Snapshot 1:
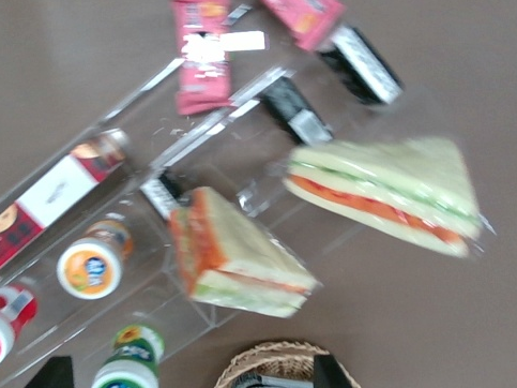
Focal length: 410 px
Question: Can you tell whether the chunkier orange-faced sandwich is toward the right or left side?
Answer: right

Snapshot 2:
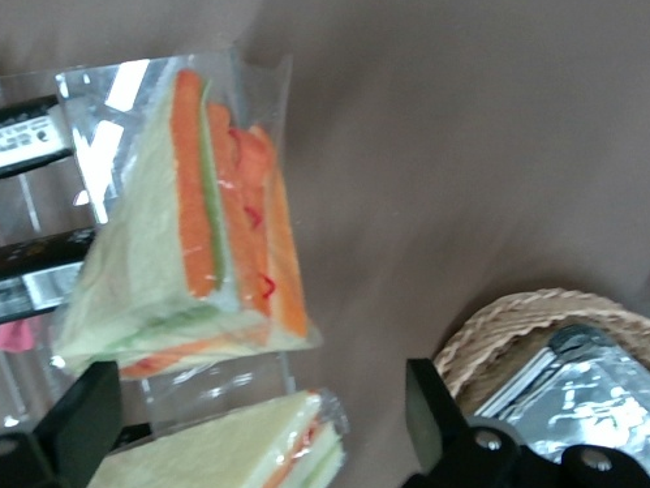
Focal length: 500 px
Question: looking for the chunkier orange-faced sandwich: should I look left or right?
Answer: left

